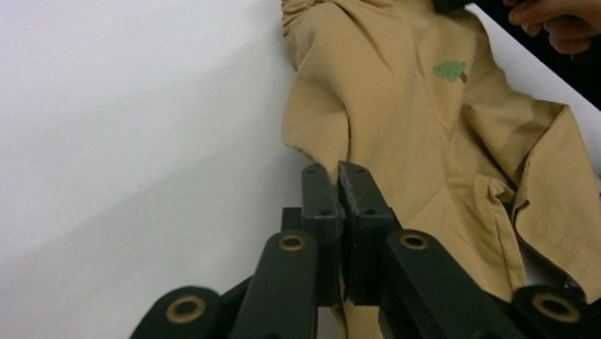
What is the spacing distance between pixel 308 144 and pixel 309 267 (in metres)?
0.08

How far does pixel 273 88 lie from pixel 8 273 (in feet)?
0.60

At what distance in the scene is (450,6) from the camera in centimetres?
28.9

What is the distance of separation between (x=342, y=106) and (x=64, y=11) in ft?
0.65

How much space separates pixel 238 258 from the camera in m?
0.18

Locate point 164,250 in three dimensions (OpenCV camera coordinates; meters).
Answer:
(-0.070, 0.042, 0.170)

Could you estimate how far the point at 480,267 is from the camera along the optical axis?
0.22 m

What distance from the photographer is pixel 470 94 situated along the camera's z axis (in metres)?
0.29

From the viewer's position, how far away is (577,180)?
24.0cm

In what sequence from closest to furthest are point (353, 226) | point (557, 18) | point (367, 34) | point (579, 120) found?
point (353, 226)
point (367, 34)
point (557, 18)
point (579, 120)

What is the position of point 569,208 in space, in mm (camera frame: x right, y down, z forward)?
(192, 28, 229)

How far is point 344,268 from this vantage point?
0.285ft

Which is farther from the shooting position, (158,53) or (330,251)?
(158,53)

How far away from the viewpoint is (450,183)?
9.42 inches

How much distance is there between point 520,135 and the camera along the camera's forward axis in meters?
0.27

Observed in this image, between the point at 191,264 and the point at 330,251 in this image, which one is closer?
the point at 330,251

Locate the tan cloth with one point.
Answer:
(409, 108)

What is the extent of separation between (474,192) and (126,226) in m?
0.23
